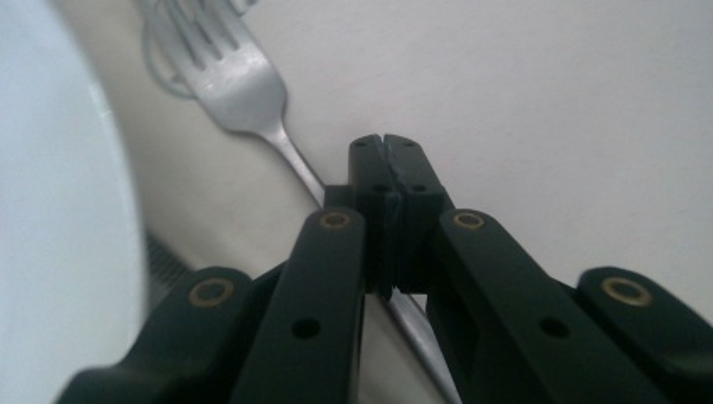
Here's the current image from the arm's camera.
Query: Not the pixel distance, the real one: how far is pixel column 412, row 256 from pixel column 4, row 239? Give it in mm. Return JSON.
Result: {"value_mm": 90}
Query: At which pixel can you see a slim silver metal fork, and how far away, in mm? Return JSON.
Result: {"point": [242, 83], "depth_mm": 112}
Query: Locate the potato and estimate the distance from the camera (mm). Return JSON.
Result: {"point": null, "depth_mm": null}
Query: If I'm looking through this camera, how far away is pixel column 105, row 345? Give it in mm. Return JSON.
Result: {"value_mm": 74}
